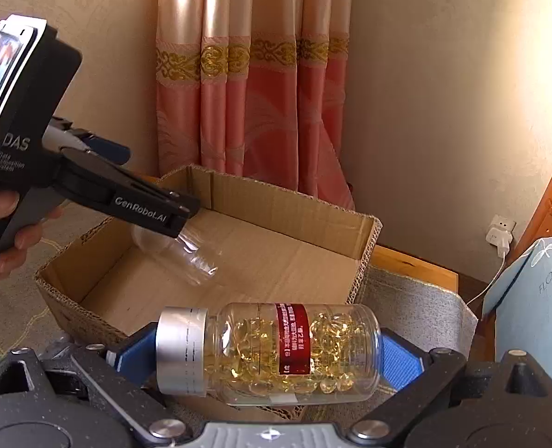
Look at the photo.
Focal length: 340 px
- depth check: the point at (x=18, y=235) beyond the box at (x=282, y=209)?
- no
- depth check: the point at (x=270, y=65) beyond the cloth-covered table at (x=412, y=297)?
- yes
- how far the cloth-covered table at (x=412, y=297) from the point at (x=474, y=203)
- 78.8 centimeters
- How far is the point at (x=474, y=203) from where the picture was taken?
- 98.1 centimeters
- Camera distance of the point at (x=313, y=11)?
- 61.1 centimeters
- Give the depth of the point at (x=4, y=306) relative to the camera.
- 29.7 centimeters
